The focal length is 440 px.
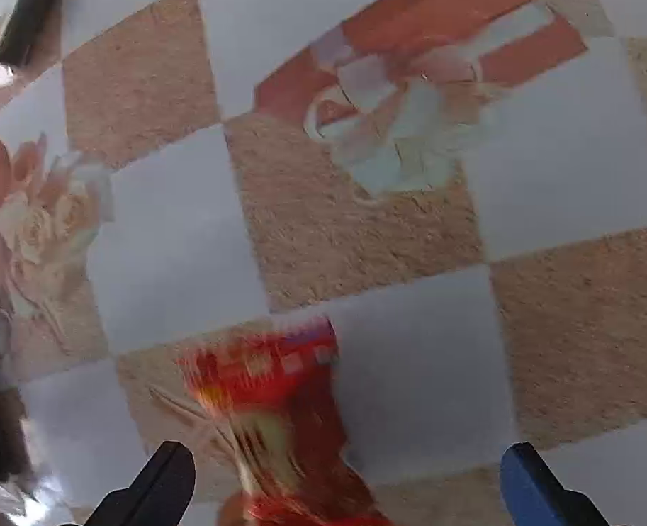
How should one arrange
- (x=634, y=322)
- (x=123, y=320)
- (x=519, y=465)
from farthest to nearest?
(x=123, y=320) → (x=634, y=322) → (x=519, y=465)

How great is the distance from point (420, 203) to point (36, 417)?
0.625ft

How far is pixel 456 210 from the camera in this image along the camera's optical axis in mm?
124

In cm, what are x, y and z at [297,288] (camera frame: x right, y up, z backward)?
(-0.8, -0.8, -13.5)

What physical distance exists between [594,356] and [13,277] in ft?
0.761

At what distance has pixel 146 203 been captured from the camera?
0.477 feet

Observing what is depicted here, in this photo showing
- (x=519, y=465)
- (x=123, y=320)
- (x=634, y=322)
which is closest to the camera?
(x=519, y=465)

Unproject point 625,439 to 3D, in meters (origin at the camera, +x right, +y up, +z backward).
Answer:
(0.102, -0.056, -0.113)

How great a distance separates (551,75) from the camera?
11.5cm

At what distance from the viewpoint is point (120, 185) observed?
147mm

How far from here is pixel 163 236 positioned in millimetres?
144

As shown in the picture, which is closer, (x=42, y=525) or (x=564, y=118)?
(x=564, y=118)

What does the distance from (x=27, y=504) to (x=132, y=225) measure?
17.4 cm

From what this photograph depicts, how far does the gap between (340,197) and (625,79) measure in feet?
0.339

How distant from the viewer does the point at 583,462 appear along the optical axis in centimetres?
11.6

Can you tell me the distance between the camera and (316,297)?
0.439ft

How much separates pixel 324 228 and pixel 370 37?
0.210 ft

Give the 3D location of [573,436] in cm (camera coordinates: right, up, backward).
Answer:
(8.1, -5.4, -11.7)

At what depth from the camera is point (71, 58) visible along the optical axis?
0.498 ft

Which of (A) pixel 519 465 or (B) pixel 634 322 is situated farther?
(B) pixel 634 322

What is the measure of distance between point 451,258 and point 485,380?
0.127 feet

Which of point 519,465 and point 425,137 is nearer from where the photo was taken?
point 519,465

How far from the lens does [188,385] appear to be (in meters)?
0.145
